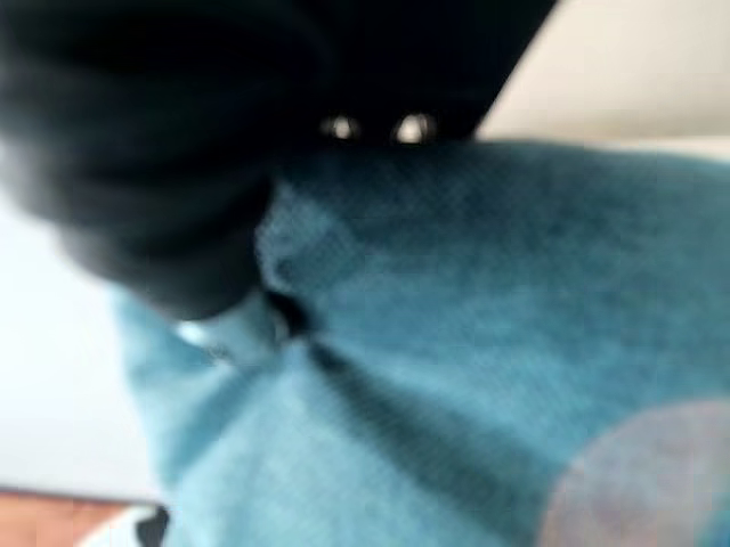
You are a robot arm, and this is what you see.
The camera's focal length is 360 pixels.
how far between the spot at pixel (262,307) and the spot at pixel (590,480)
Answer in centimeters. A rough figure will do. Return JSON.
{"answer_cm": 9}
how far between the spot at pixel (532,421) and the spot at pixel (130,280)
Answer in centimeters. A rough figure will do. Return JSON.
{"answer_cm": 9}
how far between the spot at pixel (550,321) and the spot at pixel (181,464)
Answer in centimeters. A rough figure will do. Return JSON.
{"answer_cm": 11}
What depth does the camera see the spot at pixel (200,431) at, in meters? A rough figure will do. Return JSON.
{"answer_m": 0.11}
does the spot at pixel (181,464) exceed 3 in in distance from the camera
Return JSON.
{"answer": true}
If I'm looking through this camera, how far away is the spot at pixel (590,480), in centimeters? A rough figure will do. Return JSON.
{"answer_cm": 9}
